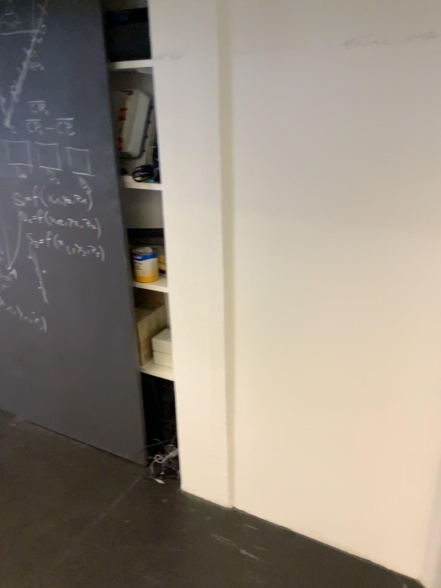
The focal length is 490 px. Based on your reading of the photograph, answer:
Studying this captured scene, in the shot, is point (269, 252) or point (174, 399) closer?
point (269, 252)

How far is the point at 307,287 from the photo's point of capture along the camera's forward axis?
1492mm

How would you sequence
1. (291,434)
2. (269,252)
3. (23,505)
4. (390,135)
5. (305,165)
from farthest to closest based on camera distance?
1. (23,505)
2. (291,434)
3. (269,252)
4. (305,165)
5. (390,135)

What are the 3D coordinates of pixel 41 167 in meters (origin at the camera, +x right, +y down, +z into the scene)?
(-0.70, -0.47, 1.90)

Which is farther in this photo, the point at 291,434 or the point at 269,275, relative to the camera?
the point at 291,434

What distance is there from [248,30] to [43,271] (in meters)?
1.31

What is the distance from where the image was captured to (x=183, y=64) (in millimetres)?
1418

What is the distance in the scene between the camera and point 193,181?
1.54 metres

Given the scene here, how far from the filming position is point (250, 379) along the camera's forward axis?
1.72 meters

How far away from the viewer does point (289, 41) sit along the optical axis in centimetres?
128

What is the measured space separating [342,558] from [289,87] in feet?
5.19

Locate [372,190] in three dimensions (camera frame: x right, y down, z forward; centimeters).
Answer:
(41, -26, 130)

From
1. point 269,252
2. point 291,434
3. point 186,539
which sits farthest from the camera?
point 186,539

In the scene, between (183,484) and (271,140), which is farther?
(183,484)

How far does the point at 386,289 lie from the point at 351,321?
0.15 metres

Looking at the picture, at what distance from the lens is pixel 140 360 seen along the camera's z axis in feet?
6.88

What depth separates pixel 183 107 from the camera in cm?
147

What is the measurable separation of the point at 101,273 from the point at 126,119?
60 centimetres

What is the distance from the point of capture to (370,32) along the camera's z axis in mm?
1185

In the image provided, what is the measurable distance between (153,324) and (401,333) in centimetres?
106

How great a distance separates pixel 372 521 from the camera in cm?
166

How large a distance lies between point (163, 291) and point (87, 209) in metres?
0.47

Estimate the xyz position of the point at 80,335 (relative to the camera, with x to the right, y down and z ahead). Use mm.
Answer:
(-607, 209, 2125)
